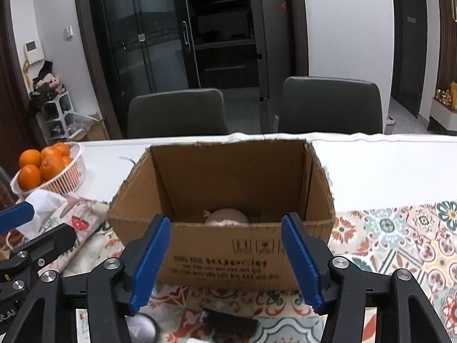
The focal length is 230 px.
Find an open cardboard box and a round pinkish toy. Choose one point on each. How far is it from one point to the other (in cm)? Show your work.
Open cardboard box: at (240, 256), depth ≈ 21.6 cm
Round pinkish toy: at (227, 217), depth ≈ 34.6 cm
Offset in the image plane ≈ 1.3 cm
Depth offset = 34.6 − 21.6 = 13.0 cm
Total distance = √(offset in the image plane² + depth offset²) = √(1.3² + 13.0²) = 13.1 cm
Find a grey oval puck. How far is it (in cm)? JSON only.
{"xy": [143, 331], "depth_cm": 20.9}
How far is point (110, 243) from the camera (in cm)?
36.5
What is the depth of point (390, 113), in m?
2.285
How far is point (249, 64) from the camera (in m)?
3.073
